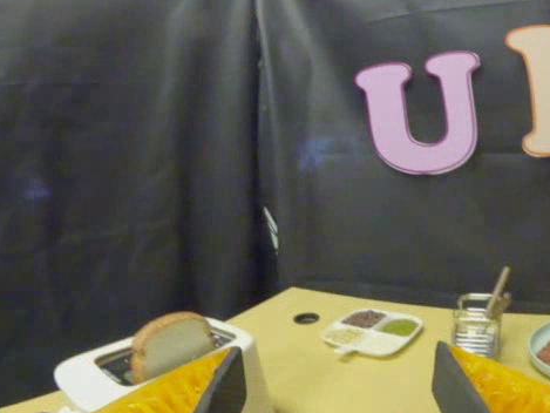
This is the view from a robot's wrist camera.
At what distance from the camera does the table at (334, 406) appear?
45.8 cm

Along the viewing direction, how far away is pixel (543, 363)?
40.3 cm

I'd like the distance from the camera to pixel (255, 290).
109.8 cm

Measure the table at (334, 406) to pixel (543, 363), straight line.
30.6 cm

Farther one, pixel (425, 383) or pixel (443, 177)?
pixel (443, 177)

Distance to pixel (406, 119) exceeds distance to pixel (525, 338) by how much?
32.2 cm

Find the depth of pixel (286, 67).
104.1 cm

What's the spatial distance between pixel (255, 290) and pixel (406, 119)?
68.1 cm

